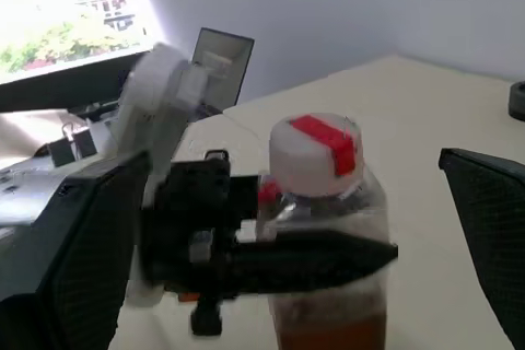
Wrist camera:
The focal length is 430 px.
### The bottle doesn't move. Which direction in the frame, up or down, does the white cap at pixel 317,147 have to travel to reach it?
down

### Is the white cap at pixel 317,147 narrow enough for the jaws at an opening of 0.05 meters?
Yes

